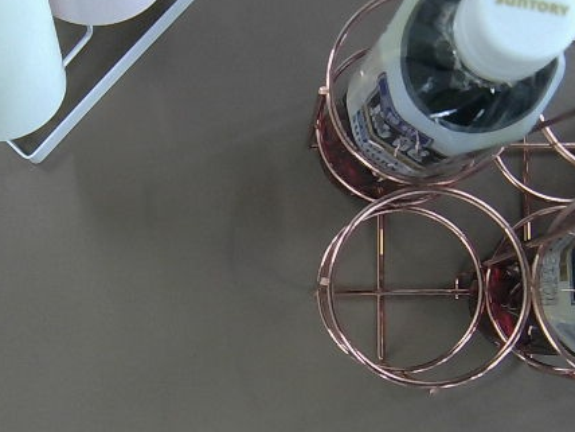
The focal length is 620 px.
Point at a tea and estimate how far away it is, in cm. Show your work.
Position in the image: (473, 69)
Edge pixels: (395, 16), (540, 113)
Apparent span = √((540 − 395)² + (113 − 16)²) = 174 px
Real span ≈ 6.5 cm
Depth = focal length × real span ÷ apparent span = 620 × 6.5 ÷ 174 = 23.2 cm
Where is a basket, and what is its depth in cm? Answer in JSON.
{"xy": [401, 290], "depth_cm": 37.0}
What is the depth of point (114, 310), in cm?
37.7
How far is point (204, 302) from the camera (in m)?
0.375
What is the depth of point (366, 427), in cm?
37.0
